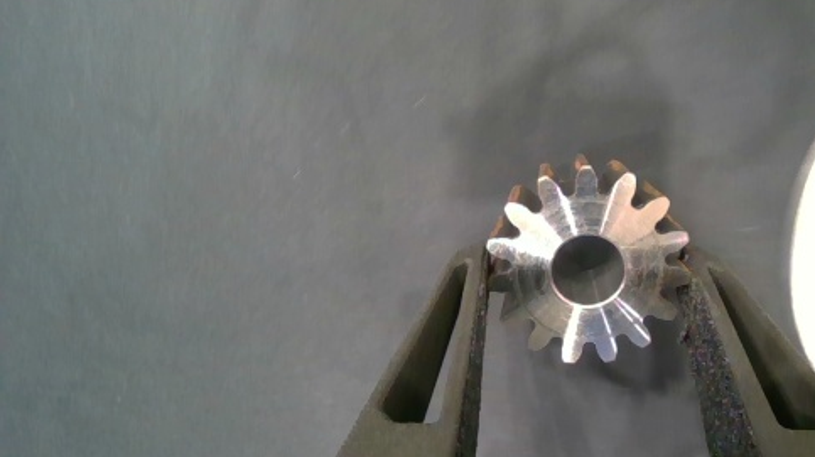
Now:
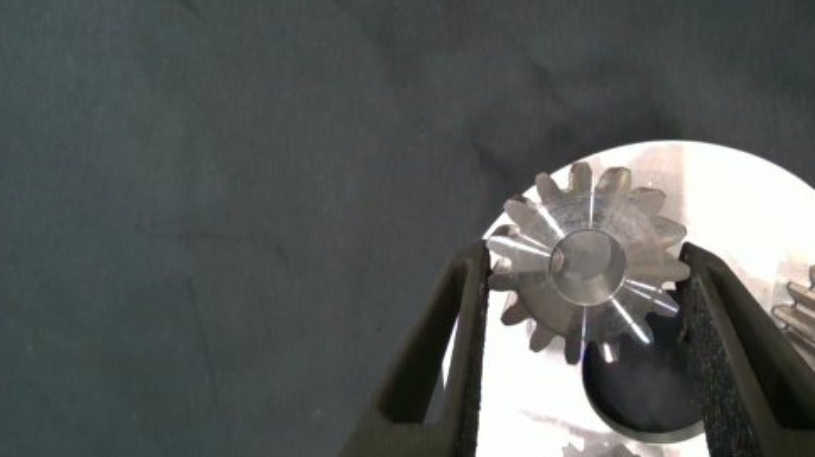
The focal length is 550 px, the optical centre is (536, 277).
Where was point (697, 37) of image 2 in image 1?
out of view
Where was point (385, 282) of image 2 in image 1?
[796, 43]
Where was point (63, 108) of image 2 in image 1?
out of view
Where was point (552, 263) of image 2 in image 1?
moved
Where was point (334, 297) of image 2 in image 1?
[730, 40]
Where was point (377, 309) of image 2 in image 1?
[771, 72]
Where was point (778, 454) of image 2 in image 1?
on the gripper
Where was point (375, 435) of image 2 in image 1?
on the gripper
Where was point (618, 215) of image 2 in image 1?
moved
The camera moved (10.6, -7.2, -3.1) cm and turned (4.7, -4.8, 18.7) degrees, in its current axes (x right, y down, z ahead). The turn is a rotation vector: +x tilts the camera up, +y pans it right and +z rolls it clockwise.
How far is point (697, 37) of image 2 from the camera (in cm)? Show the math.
Same point in image 1: out of view, so can't triangulate
Estimated depth: about 15.8 cm
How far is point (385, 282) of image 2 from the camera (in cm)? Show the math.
Same point in image 1: (796, 43)
Lens distortion: small
Without the rotation = (796, 43) rotated by (-4.7, 4.8, -18.7) degrees = (760, 9)
Disparity in x = 760 - 385 = 375 px
Pixels from centre = 760 - 536 = 224 px
Depth = (focal length * move right - pixels from centre * move ahead) / disparity = (550 * 10.6 - 224 * (-3.1)) / 375 = (5830 - (-694.4)) / 375 = 6524.4 / 375 = 17.4 cm
